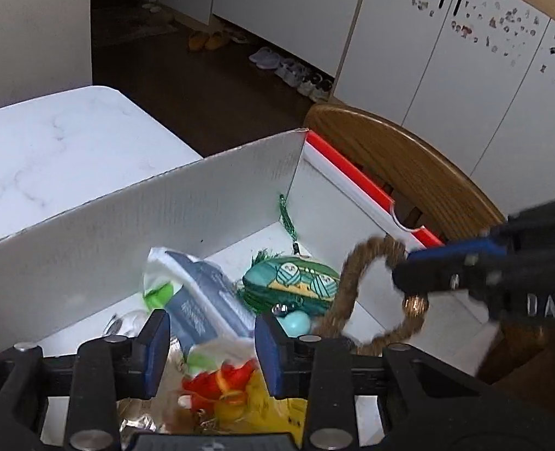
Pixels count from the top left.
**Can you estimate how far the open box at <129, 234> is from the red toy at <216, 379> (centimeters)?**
Estimated: 11 centimeters.

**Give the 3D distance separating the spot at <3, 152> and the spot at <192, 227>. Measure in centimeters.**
Approximately 26 centimeters.

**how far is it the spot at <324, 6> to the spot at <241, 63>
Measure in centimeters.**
About 69 centimeters, straight-line.

